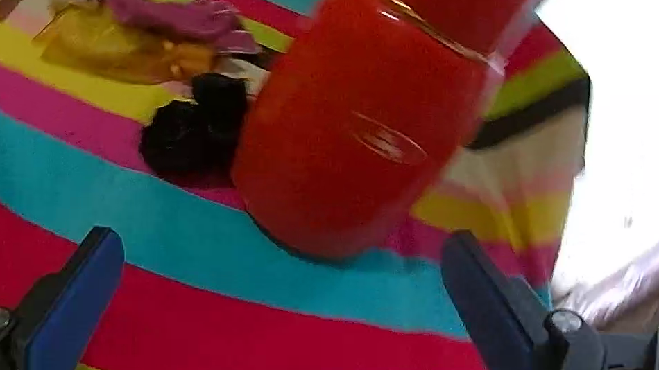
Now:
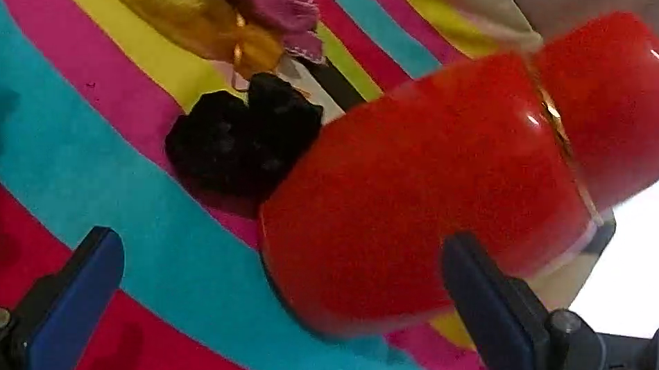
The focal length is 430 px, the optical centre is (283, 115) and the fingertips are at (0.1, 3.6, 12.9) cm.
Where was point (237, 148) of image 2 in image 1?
[192, 135]
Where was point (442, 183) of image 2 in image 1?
[350, 94]
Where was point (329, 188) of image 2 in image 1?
[271, 137]
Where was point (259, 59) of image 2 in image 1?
[196, 67]
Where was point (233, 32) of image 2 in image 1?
[167, 55]
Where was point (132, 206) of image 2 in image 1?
[127, 205]
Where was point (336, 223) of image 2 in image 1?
[287, 161]
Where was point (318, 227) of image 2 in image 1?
[275, 170]
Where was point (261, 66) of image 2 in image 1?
[198, 72]
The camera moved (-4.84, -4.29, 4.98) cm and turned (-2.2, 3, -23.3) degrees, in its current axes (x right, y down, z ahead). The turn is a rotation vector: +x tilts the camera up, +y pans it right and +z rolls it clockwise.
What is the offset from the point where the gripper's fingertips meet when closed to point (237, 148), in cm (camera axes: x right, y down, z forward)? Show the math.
Same point in image 1: (192, 135)
Lens distortion: small
With the camera's turn undone = (192, 135) rotated by (2.2, -3, 23.3) degrees = (172, 76)
Parallax in y = 76 - 148 = -72 px
Pixels from centre = 76 - 115 = -39 px
Depth = (focal length * move down - pixels from centre * move ahead) / parallax = (430 * (-4.29) - (-39) * 4.98) / (-72) = (-1844.7 - (-194.22)) / (-72) = -1650.48 / (-72) = 22.9 cm
Right of the camera = (x - centre x) * depth / focal length = (237 - 283) * 22.9 / 430 = -2.4 cm
Down from the camera = (y - centre y) * depth / focal length = (148 - 115) * 22.9 / 430 = 1.8 cm
From the fingertips = (right, down, depth) - fingertips = (-2.4, 1.8, 22.9) - (0.1, 3.6, 12.9) = (-2.5, -1.8, 10.0) cm
If I closed now, would that point be between the fingertips? no
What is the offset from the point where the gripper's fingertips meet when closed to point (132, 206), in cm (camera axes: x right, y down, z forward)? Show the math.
Same point in image 1: (127, 205)
Lens distortion: small
With the camera's turn undone = (127, 205) rotated by (2.2, -3, 23.3) degrees = (82, 116)
Parallax in y = 116 - 206 = -90 px
Pixels from centre = 116 - 115 = 1 px
Depth = (focal length * move down - pixels from centre * move ahead) / parallax = (430 * (-4.29) - 1 * 4.98) / (-90) = (-1844.7 - 4.98) / (-90) = -1849.68 / (-90) = 20.6 cm
Right of the camera: about -7.7 cm
Down from the camera: about 4.6 cm
From the fingertips = (right, down, depth) - fingertips = (-7.7, 4.6, 20.6) - (0.1, 3.6, 12.9) = (-7.8, 1.0, 7.7) cm
If I closed now, would that point be between the fingertips? no
